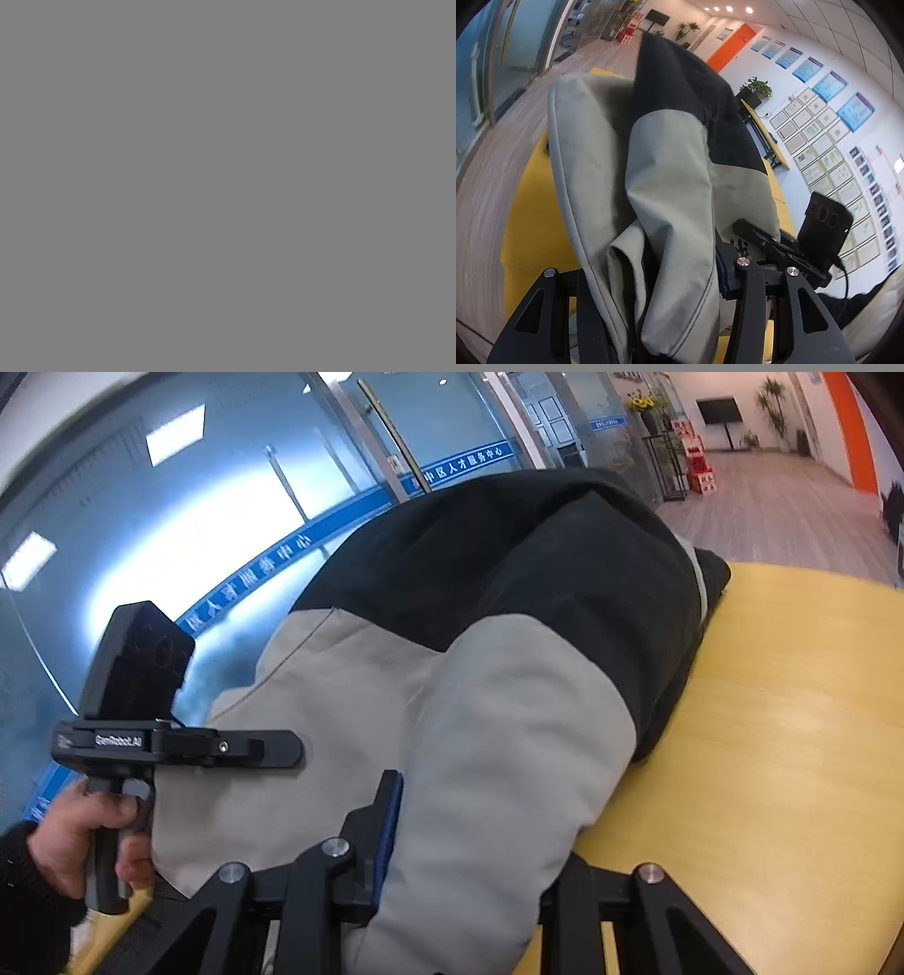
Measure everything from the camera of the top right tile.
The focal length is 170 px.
Distance from camera: which is greater, the grey-and-black jacket at <669, 173> or the spot at <779, 176>? Answer: the spot at <779, 176>
Looking at this photo, what's the depth of the spot at <644, 192>? Answer: about 0.081m
Depth reading at the spot at <626, 273>? Answer: about 0.067m
What's the depth to the spot at <811, 180>? Answer: about 1.594m
What distance separates the spot at <626, 273> from the grey-and-black jacket at <669, 173>? Answer: about 0.052m
What distance is the spot at <590, 211> from the camera at? Answer: about 0.073m
Next, the distance between the spot at <644, 192> and the spot at <785, 175>. Answer: about 2.447m
